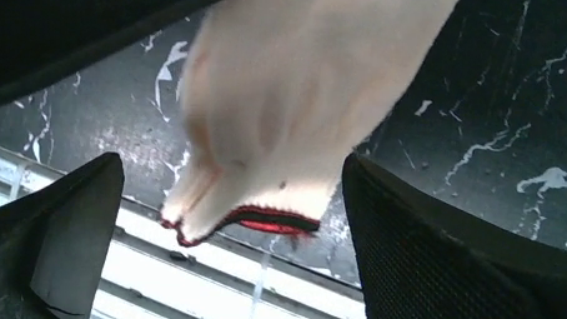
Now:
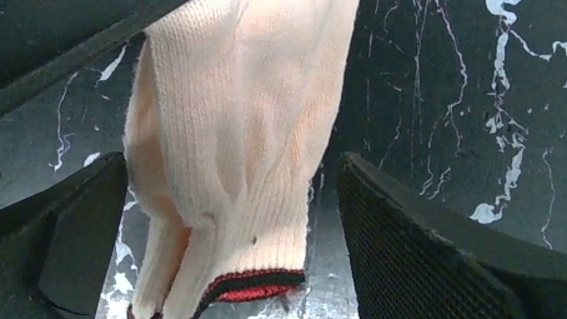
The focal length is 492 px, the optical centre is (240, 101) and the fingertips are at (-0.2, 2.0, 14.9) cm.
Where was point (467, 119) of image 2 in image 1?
[565, 78]
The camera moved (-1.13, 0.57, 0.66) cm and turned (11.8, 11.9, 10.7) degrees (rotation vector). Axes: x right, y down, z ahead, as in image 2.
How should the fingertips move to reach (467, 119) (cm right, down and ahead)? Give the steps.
In image 1: (565, 78)
Lens distortion: small
With the camera's turn undone = (565, 78) rotated by (-11.8, -11.9, -10.7) degrees = (435, 132)
Parallax in x = 435 - 467 = -32 px
Pixels from centre = 435 - 240 = 195 px
Depth = (focal length * move right - pixels from centre * move ahead) / parallax = (492 * (-1.13) - 195 * 0.66) / (-32) = (-555.96 - 128.7) / (-32) = -684.66 / (-32) = 21.4 cm
Right of the camera = (x - centre x) * depth / focal length = (467 - 240) * 21.4 / 492 = 9.9 cm
Down from the camera = (y - centre y) * depth / focal length = (119 - 101) * 21.4 / 492 = 0.8 cm
Offset = (right, down, depth) - fingertips = (9.9, 0.8, 21.4) - (-0.2, 2.0, 14.9) = (10.1, -1.2, 6.5) cm
Between the fingers? no
